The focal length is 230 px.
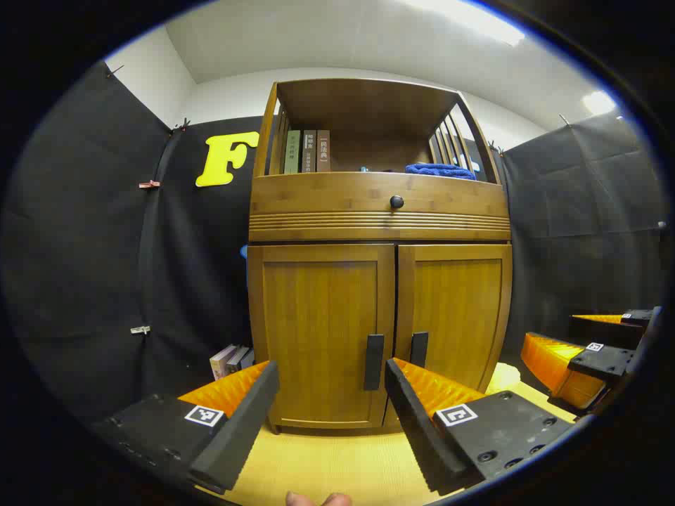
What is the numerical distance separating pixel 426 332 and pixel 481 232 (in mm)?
269

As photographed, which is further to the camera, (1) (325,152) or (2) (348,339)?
(1) (325,152)

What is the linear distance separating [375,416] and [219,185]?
1110mm

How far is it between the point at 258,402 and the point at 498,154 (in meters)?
1.707

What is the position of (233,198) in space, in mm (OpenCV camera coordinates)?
(-448, -270, 872)

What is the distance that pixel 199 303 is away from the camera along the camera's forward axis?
32.25 inches

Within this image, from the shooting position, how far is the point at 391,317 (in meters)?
0.412

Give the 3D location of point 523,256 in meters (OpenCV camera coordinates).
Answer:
(0.808, 0.012, 0.731)

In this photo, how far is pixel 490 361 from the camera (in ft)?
1.323

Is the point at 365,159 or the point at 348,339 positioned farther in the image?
the point at 365,159

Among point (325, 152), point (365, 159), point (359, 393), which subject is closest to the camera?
point (359, 393)

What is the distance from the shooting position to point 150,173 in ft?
2.429

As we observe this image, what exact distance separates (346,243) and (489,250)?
0.315 meters

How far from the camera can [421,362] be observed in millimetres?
388

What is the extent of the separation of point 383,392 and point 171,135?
1560mm

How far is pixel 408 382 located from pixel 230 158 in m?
1.114

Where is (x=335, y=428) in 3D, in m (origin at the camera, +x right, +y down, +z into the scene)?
(0.001, 0.504, 0.405)

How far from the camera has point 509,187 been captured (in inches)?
40.65

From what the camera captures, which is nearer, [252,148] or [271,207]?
[271,207]

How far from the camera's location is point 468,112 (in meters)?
0.486

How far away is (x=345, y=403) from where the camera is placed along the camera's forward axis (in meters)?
0.406

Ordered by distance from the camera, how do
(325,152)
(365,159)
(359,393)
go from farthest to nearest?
(365,159)
(325,152)
(359,393)

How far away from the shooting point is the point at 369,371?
379 millimetres
